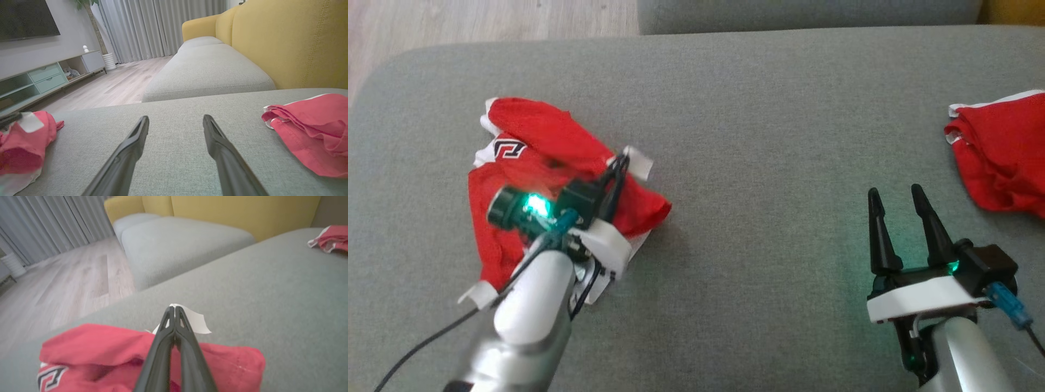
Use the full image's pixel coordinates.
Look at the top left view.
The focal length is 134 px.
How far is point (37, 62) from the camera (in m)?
1.885
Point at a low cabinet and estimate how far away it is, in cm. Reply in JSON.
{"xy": [41, 75], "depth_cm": 165.1}
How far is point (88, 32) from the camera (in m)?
2.788
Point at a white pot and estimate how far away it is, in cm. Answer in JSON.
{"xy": [110, 60], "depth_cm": 297.3}
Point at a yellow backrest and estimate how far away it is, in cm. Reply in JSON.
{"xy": [285, 41], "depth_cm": 48.0}
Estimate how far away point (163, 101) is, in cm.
40.1
